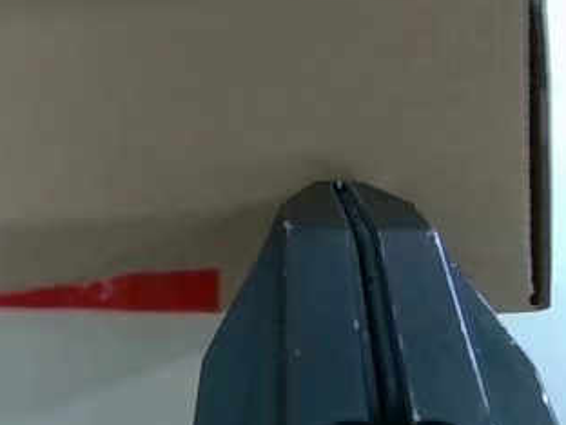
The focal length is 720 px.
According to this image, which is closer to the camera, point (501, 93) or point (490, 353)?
point (490, 353)

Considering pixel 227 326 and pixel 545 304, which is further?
pixel 545 304

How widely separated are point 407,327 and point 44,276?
2.21 inches

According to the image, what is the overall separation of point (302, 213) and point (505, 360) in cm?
2.6

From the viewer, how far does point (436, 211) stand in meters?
0.102

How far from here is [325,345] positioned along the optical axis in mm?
62

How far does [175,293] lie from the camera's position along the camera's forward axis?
0.101 metres

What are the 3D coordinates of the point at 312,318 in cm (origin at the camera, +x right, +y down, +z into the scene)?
(0.3, 0.9, 6.5)

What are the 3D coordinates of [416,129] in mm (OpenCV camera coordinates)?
(19, -12, 101)

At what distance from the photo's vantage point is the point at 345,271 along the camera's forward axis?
7.0 cm

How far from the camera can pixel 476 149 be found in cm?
10.1

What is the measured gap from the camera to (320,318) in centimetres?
6.5

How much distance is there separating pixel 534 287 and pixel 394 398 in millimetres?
52

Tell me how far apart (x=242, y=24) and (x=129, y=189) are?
0.028 m

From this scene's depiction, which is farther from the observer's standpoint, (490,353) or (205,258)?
(205,258)

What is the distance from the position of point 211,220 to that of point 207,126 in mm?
13

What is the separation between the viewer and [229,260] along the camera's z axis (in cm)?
10.0

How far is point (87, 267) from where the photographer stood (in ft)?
0.327

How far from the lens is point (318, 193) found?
3.31 inches

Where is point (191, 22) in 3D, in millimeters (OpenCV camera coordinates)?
(-13, -26, 98)

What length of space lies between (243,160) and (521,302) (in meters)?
0.044
